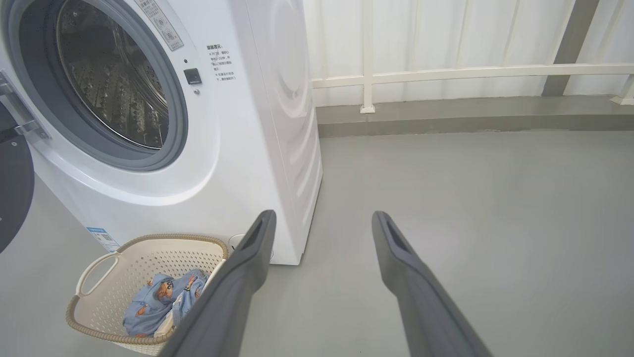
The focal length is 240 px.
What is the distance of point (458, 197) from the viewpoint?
2.544 ft

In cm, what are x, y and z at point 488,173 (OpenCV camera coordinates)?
(60.0, -8.6, 84.7)

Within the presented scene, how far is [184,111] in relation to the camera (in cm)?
41.4

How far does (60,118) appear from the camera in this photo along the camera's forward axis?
0.47 meters

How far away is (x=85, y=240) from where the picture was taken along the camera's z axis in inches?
32.60

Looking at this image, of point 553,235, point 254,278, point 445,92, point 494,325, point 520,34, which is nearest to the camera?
point 254,278

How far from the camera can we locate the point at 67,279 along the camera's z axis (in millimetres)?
696

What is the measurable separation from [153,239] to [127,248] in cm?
5.9

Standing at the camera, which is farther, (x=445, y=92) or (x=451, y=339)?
(x=445, y=92)

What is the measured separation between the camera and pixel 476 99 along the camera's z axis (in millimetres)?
1236

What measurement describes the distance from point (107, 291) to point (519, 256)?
0.96 metres

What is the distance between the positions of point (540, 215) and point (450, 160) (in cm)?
35.5

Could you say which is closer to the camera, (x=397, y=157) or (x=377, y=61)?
(x=397, y=157)

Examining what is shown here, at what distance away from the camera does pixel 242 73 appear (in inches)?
13.46

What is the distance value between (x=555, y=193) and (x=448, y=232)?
1.321ft

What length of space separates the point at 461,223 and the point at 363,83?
0.82m

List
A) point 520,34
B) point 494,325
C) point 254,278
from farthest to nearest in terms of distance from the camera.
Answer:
point 520,34 → point 494,325 → point 254,278

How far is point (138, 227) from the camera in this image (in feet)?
2.00

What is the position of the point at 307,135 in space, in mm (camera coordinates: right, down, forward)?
(-27, -181, 705)

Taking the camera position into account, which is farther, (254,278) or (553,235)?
(553,235)

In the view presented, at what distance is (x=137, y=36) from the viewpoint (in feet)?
1.13

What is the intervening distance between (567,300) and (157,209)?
0.91m

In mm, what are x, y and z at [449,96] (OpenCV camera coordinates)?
(715, -545, 1301)
